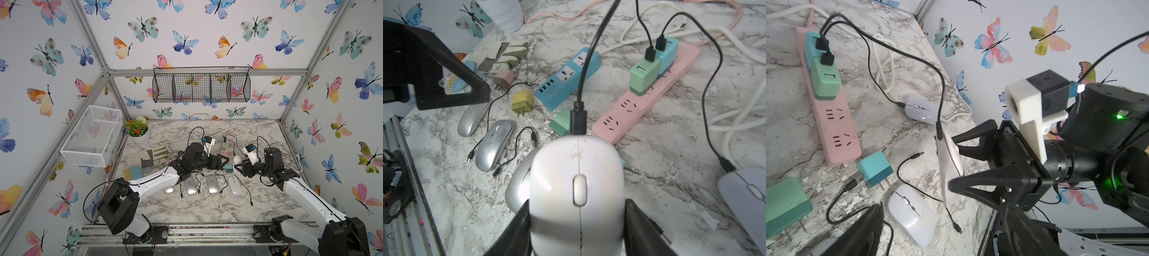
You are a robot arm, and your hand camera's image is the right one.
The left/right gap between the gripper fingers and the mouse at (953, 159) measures 13 millimetres right.
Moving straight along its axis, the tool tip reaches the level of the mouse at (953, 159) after 72 millimetres.
